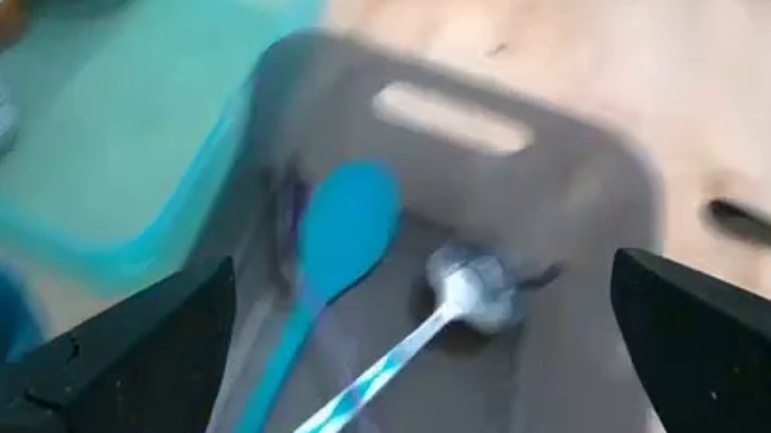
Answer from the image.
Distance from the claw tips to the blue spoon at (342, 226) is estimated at 14.2 cm.
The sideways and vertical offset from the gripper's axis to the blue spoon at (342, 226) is 1.8 cm left and 5.4 cm down.
